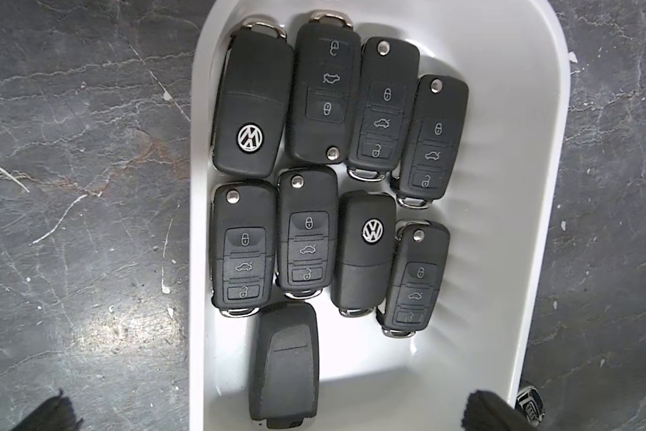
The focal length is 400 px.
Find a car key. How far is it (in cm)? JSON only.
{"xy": [309, 186], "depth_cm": 20.4}
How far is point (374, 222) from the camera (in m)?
0.217
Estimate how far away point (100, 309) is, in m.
0.207
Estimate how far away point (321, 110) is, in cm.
19.6
